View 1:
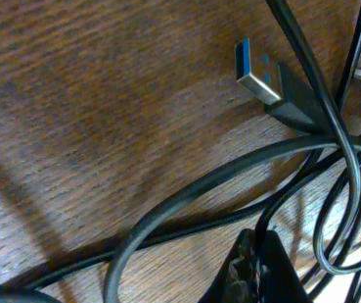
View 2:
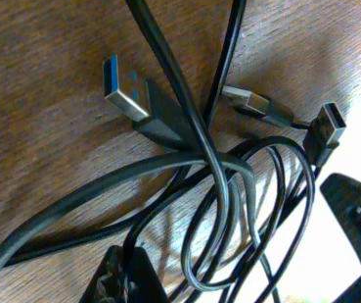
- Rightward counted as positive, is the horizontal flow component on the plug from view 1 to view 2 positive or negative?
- Negative
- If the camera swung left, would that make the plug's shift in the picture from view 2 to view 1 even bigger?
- Yes
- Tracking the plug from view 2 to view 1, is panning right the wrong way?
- No
